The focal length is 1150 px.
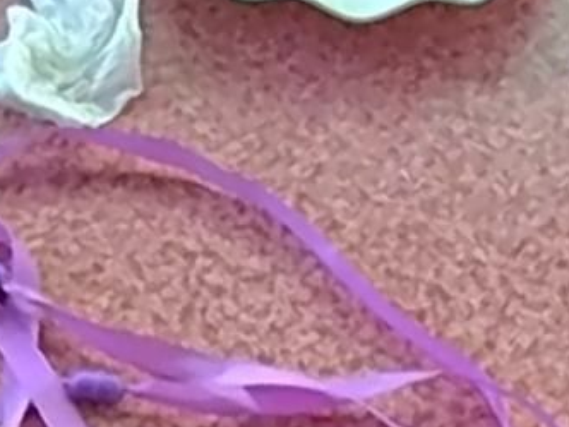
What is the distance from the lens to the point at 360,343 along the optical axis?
14.47 inches

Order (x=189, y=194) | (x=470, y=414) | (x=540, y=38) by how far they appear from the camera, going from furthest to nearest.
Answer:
(x=540, y=38) > (x=189, y=194) > (x=470, y=414)

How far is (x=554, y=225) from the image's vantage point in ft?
1.294

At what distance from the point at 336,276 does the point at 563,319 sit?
76mm

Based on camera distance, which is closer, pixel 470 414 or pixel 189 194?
pixel 470 414

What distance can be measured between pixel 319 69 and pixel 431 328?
118 mm

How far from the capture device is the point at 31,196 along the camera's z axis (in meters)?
0.404

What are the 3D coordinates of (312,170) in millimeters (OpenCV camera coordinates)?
(10, -15, 408)

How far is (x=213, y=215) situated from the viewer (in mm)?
397

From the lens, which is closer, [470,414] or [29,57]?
[470,414]

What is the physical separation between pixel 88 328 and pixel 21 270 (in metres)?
0.030

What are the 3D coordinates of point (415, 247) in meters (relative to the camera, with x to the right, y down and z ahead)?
(0.045, 0.012, 0.389)

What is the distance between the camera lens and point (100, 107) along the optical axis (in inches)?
16.61

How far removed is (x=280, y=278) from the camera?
38.3 cm

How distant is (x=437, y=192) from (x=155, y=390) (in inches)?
4.72

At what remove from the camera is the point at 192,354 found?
14.39 inches

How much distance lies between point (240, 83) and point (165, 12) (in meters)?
0.047

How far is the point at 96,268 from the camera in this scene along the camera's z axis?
15.23 inches

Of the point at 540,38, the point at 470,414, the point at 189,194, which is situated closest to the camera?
the point at 470,414

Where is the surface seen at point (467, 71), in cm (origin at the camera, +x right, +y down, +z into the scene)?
(7.0, -5.5, 43.7)

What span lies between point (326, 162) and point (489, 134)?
62 millimetres

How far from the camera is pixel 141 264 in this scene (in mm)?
386
